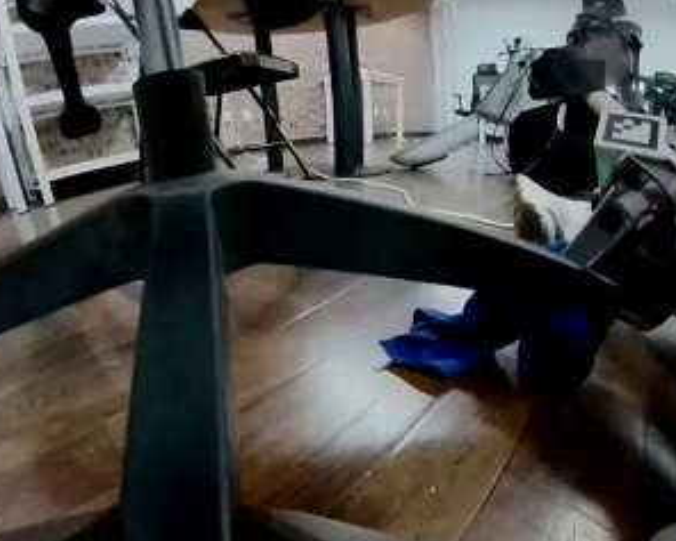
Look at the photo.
Tell me how far into the scene pixel <35, 377> sits, measured from the camera. (in centimetres)
From where the picture was taken, pixel <35, 377> is about 23.3 centimeters away.

From this vantage point, how far off is pixel <213, 19>? (in centimetres)
From where the picture was taken, pixel <213, 19> is about 130.6 centimeters away.

What's the distance from my viewpoint to pixel <256, 122>? (in centimetres)
The distance between the lens and pixel <256, 122> is 328.7 centimeters.

For pixel <293, 112> and pixel <208, 62>, how much farther from the camera is the first? (in centimetres)
Behind pixel <208, 62>, at a greater camera distance, sits pixel <293, 112>, by 273.8 centimeters.

